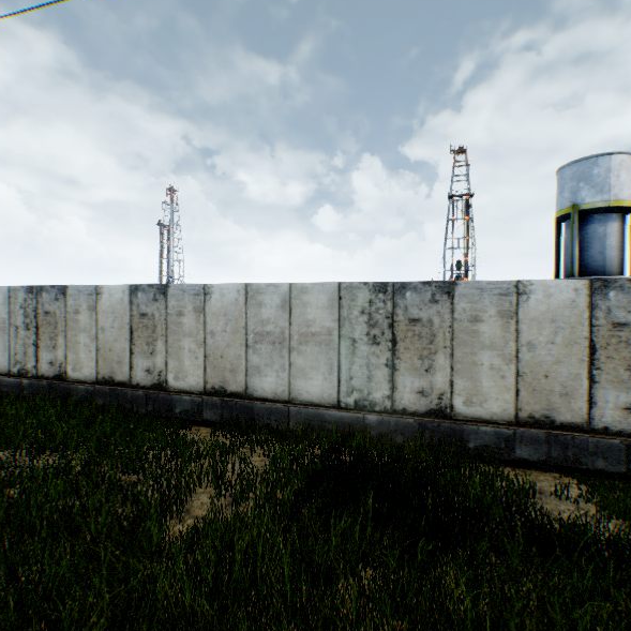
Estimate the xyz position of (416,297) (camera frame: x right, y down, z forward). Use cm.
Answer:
(220, -40, 750)

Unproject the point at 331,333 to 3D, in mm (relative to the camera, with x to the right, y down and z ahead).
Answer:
(373, 428, 8064)

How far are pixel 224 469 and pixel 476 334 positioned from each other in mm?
5675

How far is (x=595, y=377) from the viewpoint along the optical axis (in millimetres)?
6584

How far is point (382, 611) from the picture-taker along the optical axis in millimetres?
3465

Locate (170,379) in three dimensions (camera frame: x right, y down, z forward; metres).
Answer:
(-3.97, 1.76, 9.42)

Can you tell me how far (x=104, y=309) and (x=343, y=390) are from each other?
7.40 metres

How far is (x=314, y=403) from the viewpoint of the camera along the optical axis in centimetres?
823

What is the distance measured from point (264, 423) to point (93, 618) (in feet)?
18.3

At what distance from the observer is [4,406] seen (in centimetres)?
959

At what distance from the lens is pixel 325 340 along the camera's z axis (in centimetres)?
811

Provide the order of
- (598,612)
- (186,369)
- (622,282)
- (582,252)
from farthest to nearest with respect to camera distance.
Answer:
(582,252)
(186,369)
(622,282)
(598,612)

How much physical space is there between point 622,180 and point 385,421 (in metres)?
23.8

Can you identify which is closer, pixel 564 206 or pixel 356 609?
pixel 356 609

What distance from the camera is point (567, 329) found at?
22.0 ft

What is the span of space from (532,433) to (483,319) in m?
2.42

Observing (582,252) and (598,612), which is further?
(582,252)

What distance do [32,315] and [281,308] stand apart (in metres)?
8.54

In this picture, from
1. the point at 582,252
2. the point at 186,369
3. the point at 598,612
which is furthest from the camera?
the point at 582,252

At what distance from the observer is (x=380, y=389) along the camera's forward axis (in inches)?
306

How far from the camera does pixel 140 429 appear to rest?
8.42 metres

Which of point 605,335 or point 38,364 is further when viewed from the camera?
point 38,364

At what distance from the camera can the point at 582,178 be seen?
2144 cm
